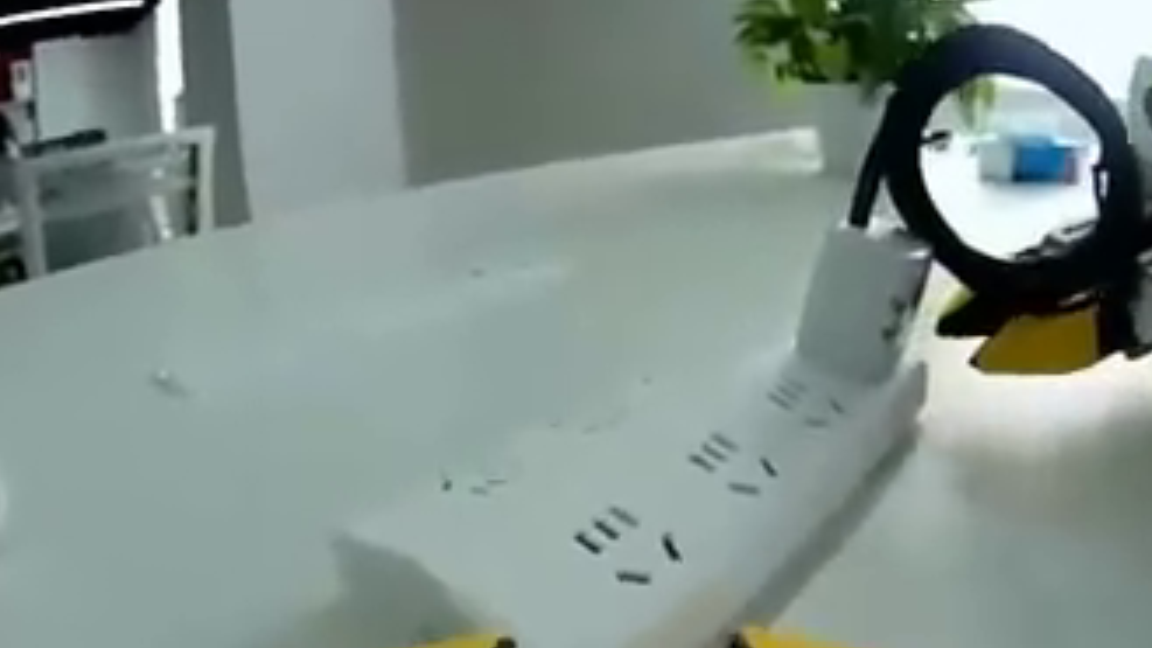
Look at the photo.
Seen from the camera, is the motion right or left when the hand shifts sideways from where the charger is to where the power strip is?
A) right
B) left
B)
If the power strip slid into the potted plant, which way would the potted plant get knocked from the camera's view, left or right?
A) right
B) left
A)
Scrolling through this picture from its upper end, which of the power strip or the charger do you come across first?
A) the charger
B) the power strip
A)
If this picture were projected onto a screen, which side would the charger be on for the audience in front: right or left?
A) left
B) right
B)
